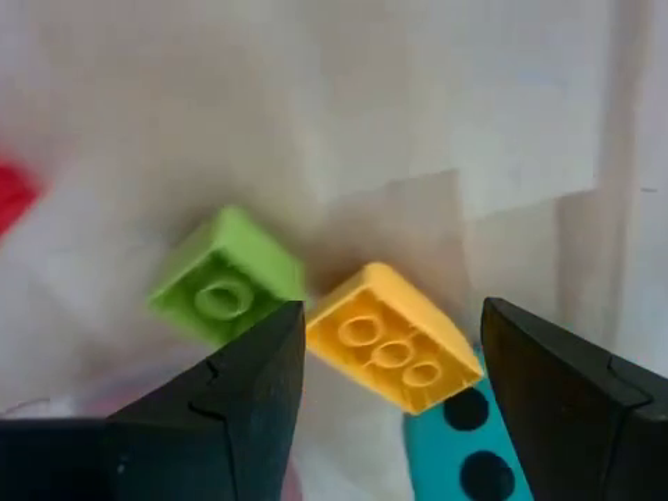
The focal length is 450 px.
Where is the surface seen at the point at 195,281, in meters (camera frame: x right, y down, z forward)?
(-0.039, 0.009, 0.129)

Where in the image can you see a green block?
(226,279)

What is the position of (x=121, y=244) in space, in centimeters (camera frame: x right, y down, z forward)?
(-6.6, -0.2, 14.5)

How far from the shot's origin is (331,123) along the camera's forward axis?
0.407 feet

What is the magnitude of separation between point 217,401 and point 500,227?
114 millimetres

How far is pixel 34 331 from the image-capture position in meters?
0.165

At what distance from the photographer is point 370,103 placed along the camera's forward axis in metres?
0.121

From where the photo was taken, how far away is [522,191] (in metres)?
0.140

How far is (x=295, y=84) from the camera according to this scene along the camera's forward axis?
0.117 m

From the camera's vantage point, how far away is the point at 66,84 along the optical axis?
0.378 feet

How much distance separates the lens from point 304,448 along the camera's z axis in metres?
0.221

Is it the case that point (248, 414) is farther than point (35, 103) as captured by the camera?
No

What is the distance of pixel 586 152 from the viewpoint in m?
0.132

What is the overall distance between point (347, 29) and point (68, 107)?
7.3 centimetres

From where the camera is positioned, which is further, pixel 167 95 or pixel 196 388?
pixel 167 95

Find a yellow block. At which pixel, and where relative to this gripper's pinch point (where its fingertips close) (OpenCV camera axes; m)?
(391, 341), offset (0.001, 0.010, 0.031)

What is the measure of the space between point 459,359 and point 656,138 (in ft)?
0.297

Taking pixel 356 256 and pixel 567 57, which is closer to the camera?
pixel 567 57

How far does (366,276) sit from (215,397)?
74 mm
